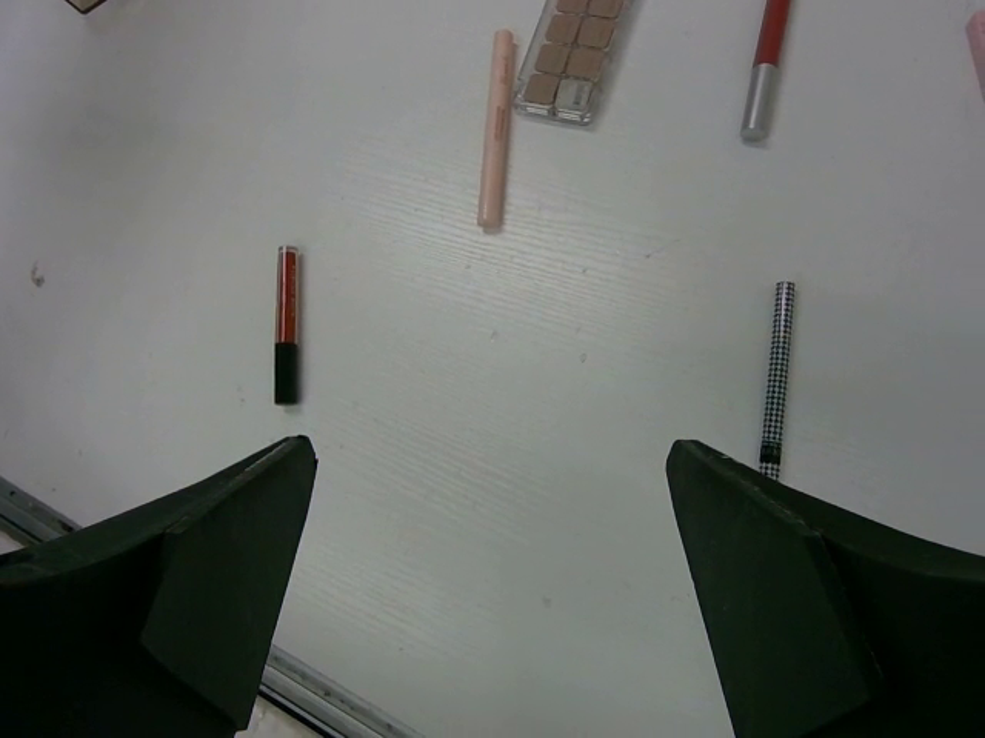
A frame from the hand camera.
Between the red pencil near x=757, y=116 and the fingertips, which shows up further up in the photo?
The red pencil near x=757, y=116

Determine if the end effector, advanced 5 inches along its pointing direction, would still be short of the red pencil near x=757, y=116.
Yes

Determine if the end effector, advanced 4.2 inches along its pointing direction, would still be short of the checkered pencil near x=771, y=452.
No

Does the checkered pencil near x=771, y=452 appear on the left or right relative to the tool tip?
right

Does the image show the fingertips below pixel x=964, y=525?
No

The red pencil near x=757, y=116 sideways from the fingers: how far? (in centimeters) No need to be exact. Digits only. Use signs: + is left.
-15

